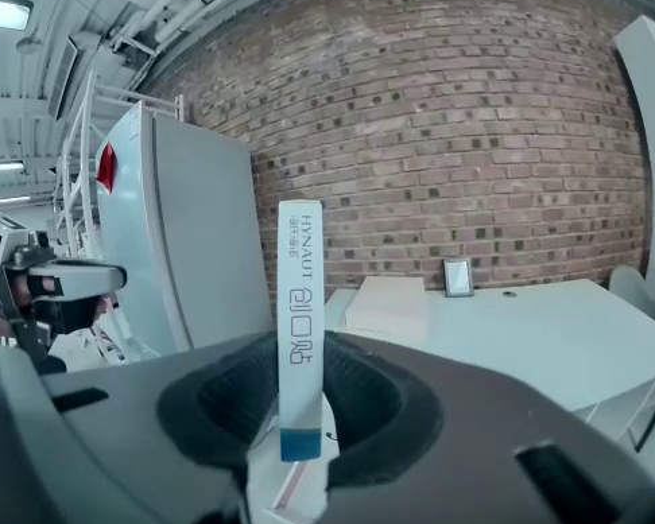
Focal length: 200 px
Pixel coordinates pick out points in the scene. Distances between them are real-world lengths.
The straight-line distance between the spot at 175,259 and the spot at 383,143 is 861 millimetres.
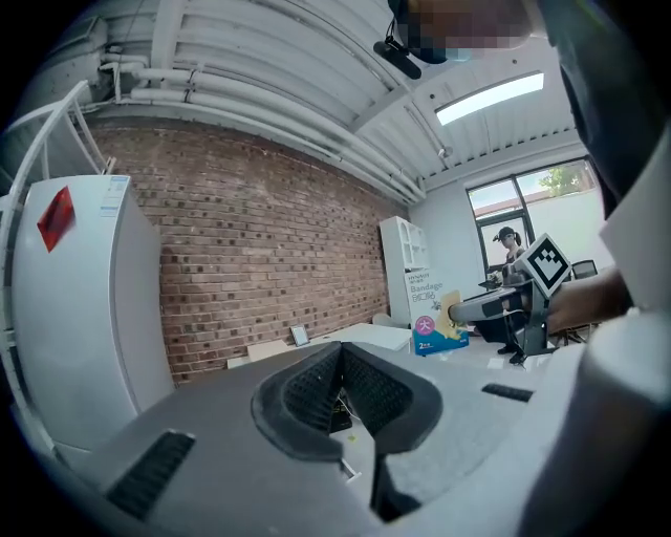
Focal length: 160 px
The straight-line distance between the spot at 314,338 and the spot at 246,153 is 1599 millimetres.
